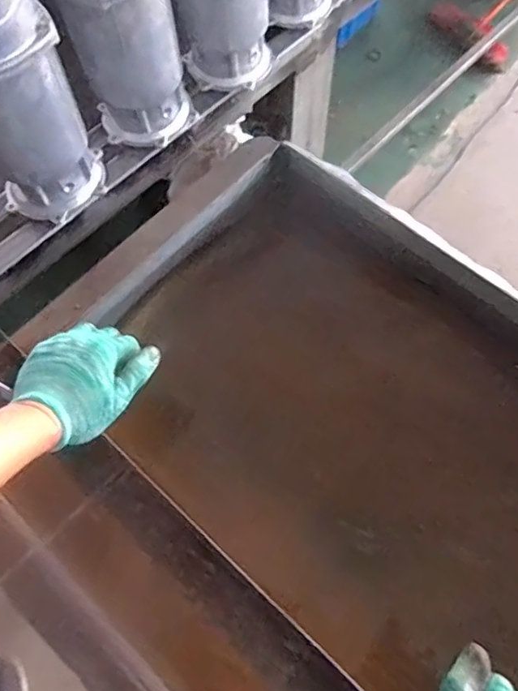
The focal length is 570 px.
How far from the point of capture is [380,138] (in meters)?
1.600

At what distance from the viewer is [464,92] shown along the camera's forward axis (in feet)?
6.205

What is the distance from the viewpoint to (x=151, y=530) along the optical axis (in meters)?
0.585

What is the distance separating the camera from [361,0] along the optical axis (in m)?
0.911

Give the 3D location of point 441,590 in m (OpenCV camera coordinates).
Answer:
(0.230, 0.303, 0.757)

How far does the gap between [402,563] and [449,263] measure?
1.320ft

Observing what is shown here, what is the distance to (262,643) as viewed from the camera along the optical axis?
21.56 inches

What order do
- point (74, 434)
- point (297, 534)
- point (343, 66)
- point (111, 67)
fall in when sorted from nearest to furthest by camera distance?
1. point (74, 434)
2. point (111, 67)
3. point (297, 534)
4. point (343, 66)

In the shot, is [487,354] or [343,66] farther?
[343,66]

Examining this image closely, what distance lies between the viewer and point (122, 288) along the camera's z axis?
2.290 ft

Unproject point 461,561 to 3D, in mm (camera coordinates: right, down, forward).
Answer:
(259, 271, 764)

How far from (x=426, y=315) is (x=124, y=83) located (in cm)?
51.1

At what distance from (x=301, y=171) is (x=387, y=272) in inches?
7.49

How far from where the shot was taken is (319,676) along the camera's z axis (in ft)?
1.751

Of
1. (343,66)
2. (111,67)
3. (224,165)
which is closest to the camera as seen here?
(111,67)

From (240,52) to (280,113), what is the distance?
246 millimetres

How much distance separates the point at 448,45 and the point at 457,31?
4.73 inches

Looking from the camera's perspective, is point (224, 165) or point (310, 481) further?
point (310, 481)

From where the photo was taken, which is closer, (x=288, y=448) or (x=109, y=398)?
(x=109, y=398)

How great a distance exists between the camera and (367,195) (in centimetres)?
77.1

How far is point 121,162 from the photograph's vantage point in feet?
2.481

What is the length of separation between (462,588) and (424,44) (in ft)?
6.845

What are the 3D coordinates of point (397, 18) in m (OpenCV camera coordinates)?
(0.602, -1.419, 2.293)
